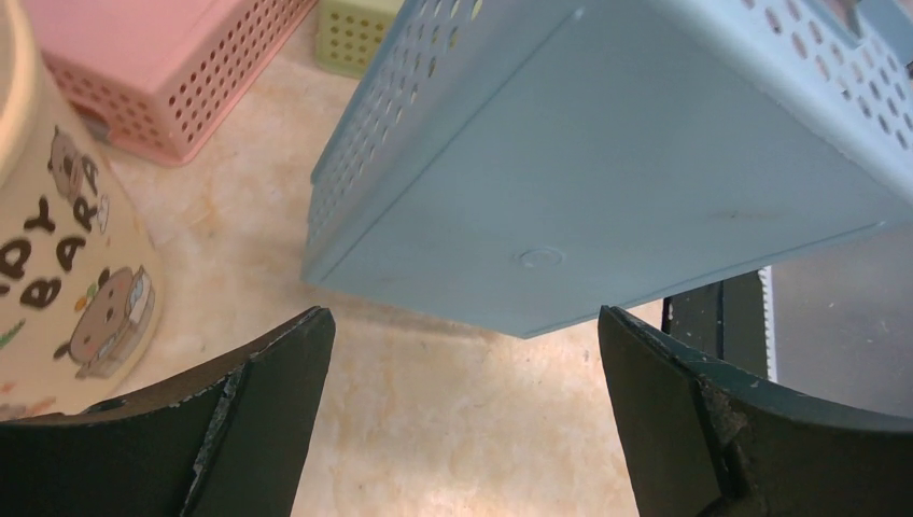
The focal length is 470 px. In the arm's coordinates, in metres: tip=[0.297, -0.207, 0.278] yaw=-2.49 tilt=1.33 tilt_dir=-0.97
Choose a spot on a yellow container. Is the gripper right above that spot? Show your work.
Yellow container: pixel (81, 266)
Where the gripper would land: (400, 421)
Gap right in the picture ≈ -0.175 m
Gap up in the picture ≈ 0.049 m
Picture right, in the arm's axes = (cos(yaw), sin(yaw)) = (cos(-2.49), sin(-2.49)) = (-0.795, -0.606)
Picture up, in the arm's axes = (-sin(yaw), cos(yaw)) = (0.606, -0.795)
Move = gap right × picture right + gap up × picture up = -0.175 × (-0.795, -0.606) + 0.049 × (0.606, -0.795) = (0.169, 0.067) m
Target = tip + move = (0.297, -0.207) + (0.169, 0.067) = (0.466, -0.140) m
Length of the move = √(0.169² + 0.067²) = 0.182 m
Lined up (within 0.02 m)? 0.182 ≥ 0.02, so no
